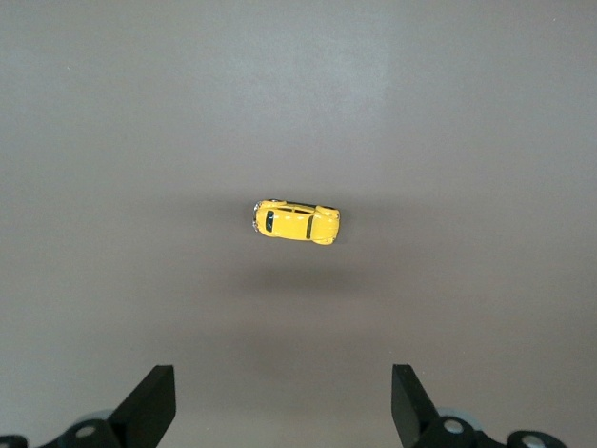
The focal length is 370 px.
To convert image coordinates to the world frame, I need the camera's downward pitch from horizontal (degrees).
76
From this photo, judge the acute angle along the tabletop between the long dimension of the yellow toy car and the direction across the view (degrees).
7
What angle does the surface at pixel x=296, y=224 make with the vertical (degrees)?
88
